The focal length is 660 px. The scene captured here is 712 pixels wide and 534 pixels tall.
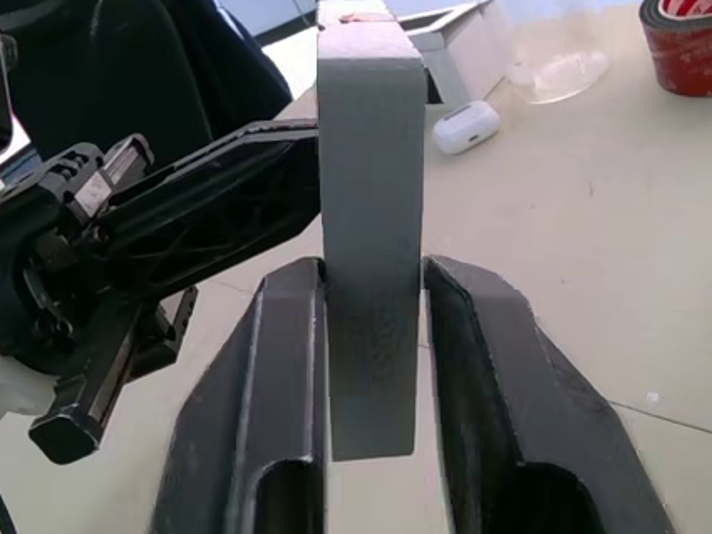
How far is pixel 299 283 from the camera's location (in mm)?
92

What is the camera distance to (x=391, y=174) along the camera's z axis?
0.092 meters

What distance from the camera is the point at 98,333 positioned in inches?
5.92

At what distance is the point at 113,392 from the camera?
0.443 ft

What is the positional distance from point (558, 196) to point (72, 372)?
0.356m

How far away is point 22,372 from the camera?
0.506 ft

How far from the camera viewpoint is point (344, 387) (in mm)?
107

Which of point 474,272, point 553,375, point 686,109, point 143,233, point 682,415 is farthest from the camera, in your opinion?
point 686,109

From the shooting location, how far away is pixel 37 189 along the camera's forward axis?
0.146m

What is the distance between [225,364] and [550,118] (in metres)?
0.483

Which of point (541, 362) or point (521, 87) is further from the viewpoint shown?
point (521, 87)

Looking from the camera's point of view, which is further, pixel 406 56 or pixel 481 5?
pixel 481 5

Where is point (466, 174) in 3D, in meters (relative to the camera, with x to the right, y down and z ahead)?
(0.084, -0.071, 0.508)

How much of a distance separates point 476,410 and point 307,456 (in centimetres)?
1.9

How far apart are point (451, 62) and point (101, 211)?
17.51 inches

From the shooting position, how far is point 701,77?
1.415 feet

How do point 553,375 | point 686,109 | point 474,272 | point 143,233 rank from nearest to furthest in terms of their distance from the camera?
point 553,375 < point 474,272 < point 143,233 < point 686,109

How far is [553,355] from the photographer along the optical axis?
0.072 m

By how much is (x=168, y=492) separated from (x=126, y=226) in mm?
102

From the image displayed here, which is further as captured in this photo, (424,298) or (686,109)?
(686,109)

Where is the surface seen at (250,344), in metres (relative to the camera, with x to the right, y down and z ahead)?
(-0.012, 0.009, 0.076)

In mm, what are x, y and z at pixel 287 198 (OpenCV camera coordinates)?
(-16, -16, 150)

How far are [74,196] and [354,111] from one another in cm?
9.0
